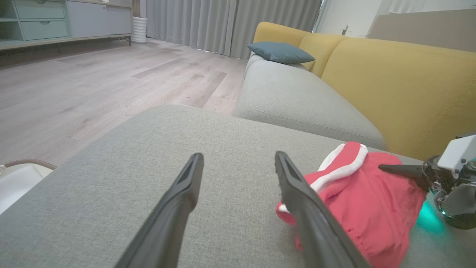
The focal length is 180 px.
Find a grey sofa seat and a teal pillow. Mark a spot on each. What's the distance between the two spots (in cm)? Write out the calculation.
Grey sofa seat: pixel (288, 99), depth ~ 69.1 cm
Teal pillow: pixel (283, 53), depth ~ 154.8 cm
Gap across the image ~ 63.3 cm
Depth gap = 154.8 - 69.1 = 85.7 cm
Straight-line distance = sqrt(gap across the image**2 + depth gap**2) = sqrt(63.3**2 + 85.7**2) = 106.5 cm
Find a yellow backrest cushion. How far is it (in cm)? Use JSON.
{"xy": [407, 82], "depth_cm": 66.3}
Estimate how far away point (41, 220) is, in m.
0.180
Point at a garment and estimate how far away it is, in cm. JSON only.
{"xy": [372, 198], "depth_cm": 20.9}
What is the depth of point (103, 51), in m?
2.055
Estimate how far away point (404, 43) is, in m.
0.808
